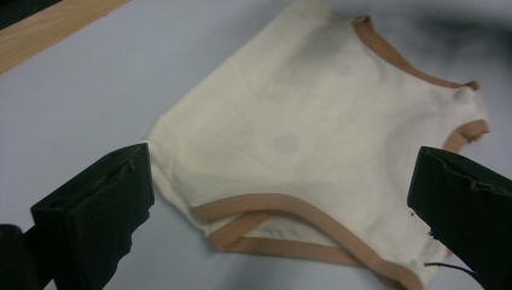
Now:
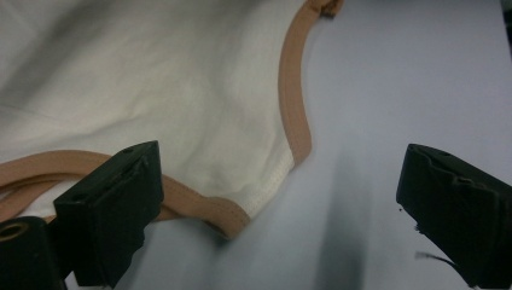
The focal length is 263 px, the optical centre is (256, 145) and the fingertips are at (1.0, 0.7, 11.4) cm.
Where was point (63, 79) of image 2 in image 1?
[274, 135]
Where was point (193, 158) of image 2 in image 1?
[376, 228]
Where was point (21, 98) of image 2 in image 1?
[246, 143]
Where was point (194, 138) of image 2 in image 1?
[375, 212]
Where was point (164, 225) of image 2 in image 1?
[346, 270]
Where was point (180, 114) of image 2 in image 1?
[363, 190]
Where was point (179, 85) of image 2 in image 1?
[361, 166]
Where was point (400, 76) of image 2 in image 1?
out of view
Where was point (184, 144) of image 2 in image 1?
[366, 214]
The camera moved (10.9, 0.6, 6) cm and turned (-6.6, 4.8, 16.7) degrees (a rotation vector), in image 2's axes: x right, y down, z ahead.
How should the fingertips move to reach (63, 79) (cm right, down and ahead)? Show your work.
In image 1: (274, 135)
Lens distortion: small
Corrected for the turn = (274, 135) rotated by (6.6, -4.8, -16.7) degrees = (244, 103)
Disparity in x = 244 − 63 = 181 px
Pixels from centre = 244 − 256 = -12 px
Depth = (focal length × move right − pixels from centre × move ahead) ÷ disparity = (263 × 10.9 − (-12) × 6) ÷ 181 = (2866.7 − (-72)) ÷ 181 = 2938.7 ÷ 181 = 16.2 cm
Right of the camera = (x − centre x) × depth ÷ focal length = (63 − 256) × 16.2 ÷ 263 = -11.9 cm
Down from the camera = (y − centre y) × depth ÷ focal length = (79 − 145) × 16.2 ÷ 263 = -4.1 cm
Offset = (right, down, depth) − fingertips = (-11.9, -4.1, 16.2) − (1.0, 0.7, 11.4) = (-12.9, -4.8, 4.8) cm
Would closing now pinch that exact spot? no
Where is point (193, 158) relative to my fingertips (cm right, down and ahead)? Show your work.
In image 1: (376, 228)
Lens distortion: small
Corrected for the turn = (376, 228) rotated by (6.6, -4.8, -16.7) degrees = (362, 161)
Disparity in x = 362 − 193 = 169 px
Pixels from centre = 362 − 256 = 106 px
Depth = (focal length × move right − pixels from centre × move ahead) ÷ disparity = (263 × 10.9 − 106 × 6) ÷ 169 = (2866.7 − 636) ÷ 169 = 2230.7 ÷ 169 = 13.2 cm
Right of the camera = (x − centre x) × depth ÷ focal length = (193 − 256) × 13.2 ÷ 263 = -3.2 cm
Down from the camera = (y − centre y) × depth ÷ focal length = (158 − 145) × 13.2 ÷ 263 = 0.7 cm
Offset = (right, down, depth) − fingertips = (-3.2, 0.7, 13.2) − (1.0, 0.7, 11.4) = (-4.2, 0.0, 1.8) cm
Would closing now pinch that exact spot? no
